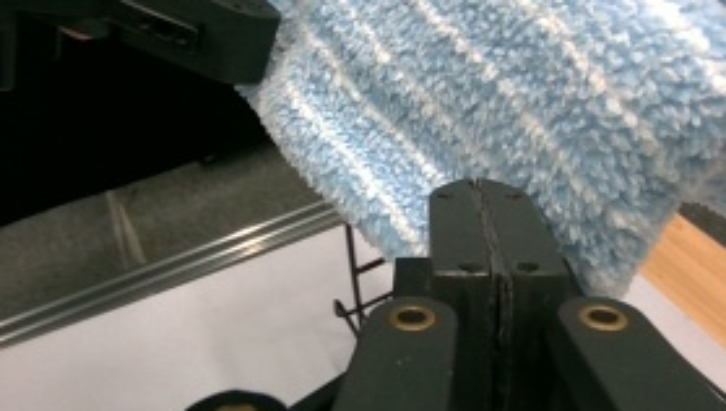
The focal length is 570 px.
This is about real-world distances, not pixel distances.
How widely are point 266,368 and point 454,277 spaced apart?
0.311 m

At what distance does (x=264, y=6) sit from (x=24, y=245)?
146.5 cm

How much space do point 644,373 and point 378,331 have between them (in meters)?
0.030

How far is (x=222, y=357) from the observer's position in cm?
37.7

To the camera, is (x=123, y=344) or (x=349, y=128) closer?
(x=349, y=128)

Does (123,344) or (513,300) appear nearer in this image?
(513,300)

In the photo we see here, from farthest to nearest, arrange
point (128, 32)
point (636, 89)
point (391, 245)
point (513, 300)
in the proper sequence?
point (128, 32)
point (391, 245)
point (636, 89)
point (513, 300)

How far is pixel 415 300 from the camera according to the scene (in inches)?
2.93

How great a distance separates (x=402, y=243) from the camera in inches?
5.63

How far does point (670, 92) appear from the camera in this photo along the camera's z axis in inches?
4.00

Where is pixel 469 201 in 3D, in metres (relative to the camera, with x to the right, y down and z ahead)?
(0.021, -0.001, 0.107)

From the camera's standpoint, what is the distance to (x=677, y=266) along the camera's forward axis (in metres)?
0.417

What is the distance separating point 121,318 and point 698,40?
393mm

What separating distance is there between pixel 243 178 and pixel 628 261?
4.865 feet

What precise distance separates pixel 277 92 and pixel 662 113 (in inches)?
4.51

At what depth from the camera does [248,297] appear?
412mm

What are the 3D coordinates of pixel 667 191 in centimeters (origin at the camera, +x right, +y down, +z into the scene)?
(6.1, -0.3, 10.7)

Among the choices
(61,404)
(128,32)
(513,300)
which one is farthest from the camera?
(61,404)

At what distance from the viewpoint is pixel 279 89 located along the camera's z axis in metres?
0.178

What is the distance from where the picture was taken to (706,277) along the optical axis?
0.408 metres

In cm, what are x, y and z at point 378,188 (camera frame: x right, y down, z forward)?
(0.5, -0.5, 15.3)

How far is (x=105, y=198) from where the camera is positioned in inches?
59.73
